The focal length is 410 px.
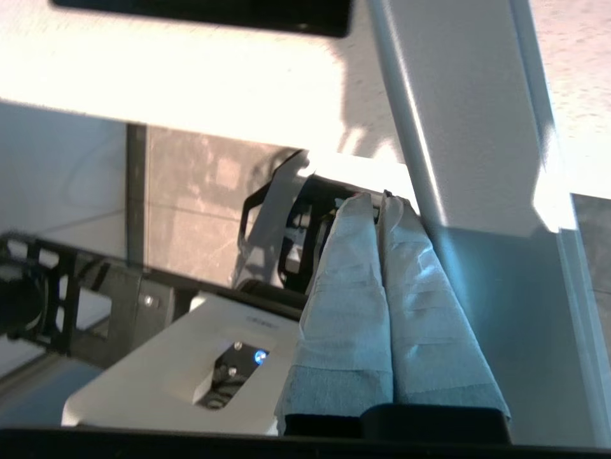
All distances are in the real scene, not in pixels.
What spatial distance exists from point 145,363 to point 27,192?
2.585 ft

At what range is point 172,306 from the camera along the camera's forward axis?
1.719ft

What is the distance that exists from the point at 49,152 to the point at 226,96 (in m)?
0.784

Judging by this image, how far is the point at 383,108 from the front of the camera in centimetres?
35.4

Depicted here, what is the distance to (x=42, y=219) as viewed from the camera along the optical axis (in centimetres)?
100.7

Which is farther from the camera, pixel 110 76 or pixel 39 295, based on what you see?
pixel 39 295

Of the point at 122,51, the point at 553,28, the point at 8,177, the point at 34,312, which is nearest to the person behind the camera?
the point at 553,28

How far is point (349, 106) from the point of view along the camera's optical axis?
36.1 cm

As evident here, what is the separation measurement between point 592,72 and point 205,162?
3.616ft

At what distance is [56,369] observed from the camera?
114.6 cm

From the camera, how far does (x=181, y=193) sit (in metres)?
1.324

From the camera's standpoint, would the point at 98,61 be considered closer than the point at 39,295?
Yes

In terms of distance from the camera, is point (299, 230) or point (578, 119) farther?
point (299, 230)

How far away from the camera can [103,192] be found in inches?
46.57

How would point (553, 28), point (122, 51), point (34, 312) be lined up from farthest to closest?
1. point (34, 312)
2. point (122, 51)
3. point (553, 28)

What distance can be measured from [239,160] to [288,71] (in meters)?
0.888

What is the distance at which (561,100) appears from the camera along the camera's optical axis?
31.4cm

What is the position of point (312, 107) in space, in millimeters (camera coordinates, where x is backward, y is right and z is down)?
(-371, 6, -110)

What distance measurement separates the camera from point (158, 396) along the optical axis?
32.3 cm

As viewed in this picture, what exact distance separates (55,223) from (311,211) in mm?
628

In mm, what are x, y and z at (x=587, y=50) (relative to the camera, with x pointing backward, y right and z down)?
(-301, 217, -138)

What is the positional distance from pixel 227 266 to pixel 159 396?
41.12 inches

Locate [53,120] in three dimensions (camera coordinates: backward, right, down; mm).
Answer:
(-979, -574, -250)
